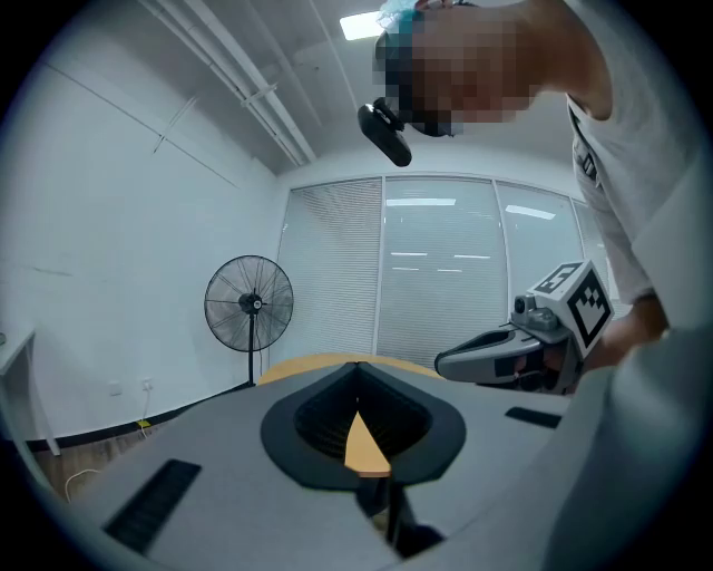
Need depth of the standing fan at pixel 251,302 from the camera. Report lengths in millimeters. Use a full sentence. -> In this image, the depth of the standing fan at pixel 251,302 is roughly 1286 millimeters.
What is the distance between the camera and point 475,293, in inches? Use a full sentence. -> Seen from the camera, point 475,293 lies at a depth of 49.7 inches.
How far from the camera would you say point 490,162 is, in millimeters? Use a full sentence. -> The camera sees point 490,162 at a depth of 1307 millimeters.
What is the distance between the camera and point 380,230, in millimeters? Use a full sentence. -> Point 380,230 sits 1520 millimeters from the camera.
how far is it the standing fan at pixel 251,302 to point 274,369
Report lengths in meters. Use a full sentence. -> Point 274,369 lies at a distance from the standing fan at pixel 251,302 of about 0.704 meters.
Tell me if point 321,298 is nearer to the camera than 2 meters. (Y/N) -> Y
